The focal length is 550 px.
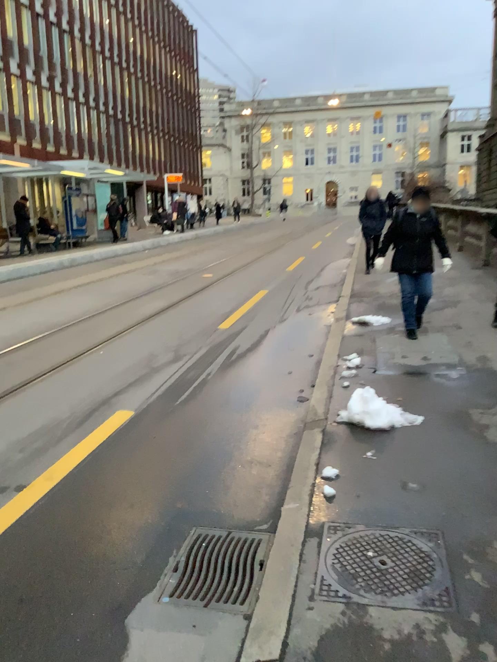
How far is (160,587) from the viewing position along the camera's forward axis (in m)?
2.26

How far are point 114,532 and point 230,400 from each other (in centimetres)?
185

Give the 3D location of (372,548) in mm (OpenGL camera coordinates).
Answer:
(525, -942, -2309)

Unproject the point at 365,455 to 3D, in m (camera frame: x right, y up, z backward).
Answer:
(0.67, -0.75, -3.14)

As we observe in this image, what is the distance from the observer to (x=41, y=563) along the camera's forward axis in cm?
245

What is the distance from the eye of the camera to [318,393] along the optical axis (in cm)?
435

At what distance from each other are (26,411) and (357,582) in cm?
311

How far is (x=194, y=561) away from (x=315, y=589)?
60cm

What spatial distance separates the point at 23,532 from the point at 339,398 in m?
2.30

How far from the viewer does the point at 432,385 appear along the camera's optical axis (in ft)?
13.9

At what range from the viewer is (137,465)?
3.36 metres

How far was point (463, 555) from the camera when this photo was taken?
2.23 meters

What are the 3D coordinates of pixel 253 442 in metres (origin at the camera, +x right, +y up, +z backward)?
(0.04, -0.78, -3.62)

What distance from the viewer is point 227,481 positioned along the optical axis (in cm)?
312

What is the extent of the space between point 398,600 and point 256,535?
0.79 meters

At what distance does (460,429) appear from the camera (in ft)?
11.2

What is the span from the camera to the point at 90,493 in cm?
304
